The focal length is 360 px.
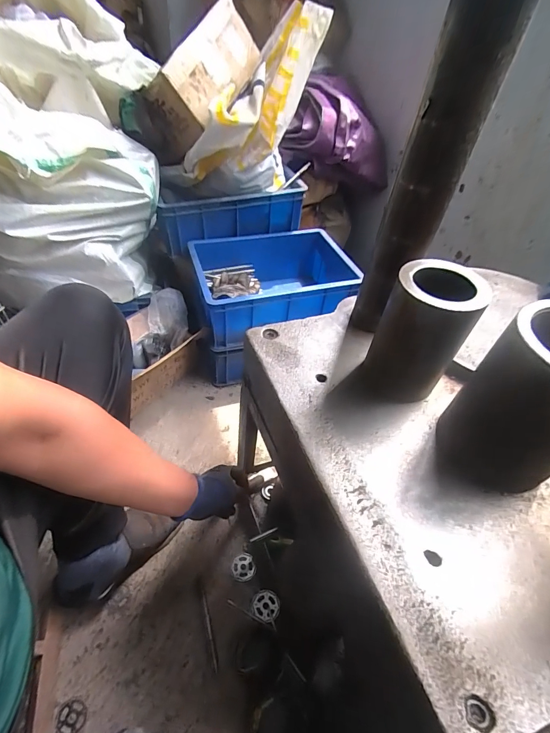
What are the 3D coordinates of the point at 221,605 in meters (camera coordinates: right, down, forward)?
(-0.101, 0.451, 0.625)

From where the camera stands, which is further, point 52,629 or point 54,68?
point 54,68

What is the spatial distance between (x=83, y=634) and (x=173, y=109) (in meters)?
1.106

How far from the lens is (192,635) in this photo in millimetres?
591

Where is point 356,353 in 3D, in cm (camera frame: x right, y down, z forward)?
(10.6, -1.3, 49.1)

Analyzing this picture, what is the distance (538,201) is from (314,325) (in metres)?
0.695

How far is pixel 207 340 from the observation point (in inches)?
37.67

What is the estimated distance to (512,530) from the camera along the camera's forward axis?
337 millimetres

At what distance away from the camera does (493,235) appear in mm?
943

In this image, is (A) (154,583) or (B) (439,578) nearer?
(B) (439,578)

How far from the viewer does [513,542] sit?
0.329m

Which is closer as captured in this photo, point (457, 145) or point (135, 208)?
point (457, 145)

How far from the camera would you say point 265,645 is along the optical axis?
583mm

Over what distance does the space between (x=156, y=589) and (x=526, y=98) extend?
1.290m

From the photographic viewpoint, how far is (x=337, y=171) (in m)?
1.153

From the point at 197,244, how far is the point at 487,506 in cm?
90.1

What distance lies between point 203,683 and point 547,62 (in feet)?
4.478

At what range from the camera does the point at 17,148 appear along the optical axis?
722 mm

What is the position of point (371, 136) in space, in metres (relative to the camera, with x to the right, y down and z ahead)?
(0.278, -0.665, 1.157)

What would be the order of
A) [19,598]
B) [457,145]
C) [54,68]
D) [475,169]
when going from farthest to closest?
[475,169] → [54,68] → [457,145] → [19,598]

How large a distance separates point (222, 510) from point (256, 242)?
2.468ft

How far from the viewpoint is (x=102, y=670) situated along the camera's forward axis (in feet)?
1.784

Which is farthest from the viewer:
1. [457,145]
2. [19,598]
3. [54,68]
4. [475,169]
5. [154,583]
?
[475,169]
